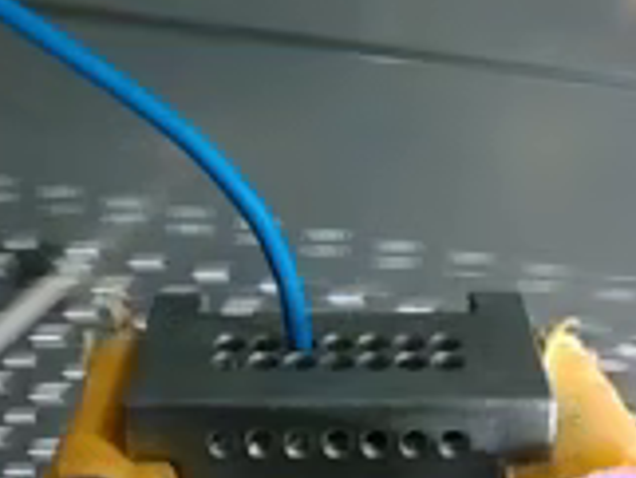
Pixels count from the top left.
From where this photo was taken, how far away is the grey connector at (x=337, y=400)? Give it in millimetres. 113 millimetres
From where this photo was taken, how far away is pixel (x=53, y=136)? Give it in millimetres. 335 millimetres
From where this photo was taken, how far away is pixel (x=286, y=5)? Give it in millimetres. 303 millimetres
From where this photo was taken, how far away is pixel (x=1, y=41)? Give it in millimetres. 328 millimetres
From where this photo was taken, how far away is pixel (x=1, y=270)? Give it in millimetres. 356 millimetres
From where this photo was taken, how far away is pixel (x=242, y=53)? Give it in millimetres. 311 millimetres
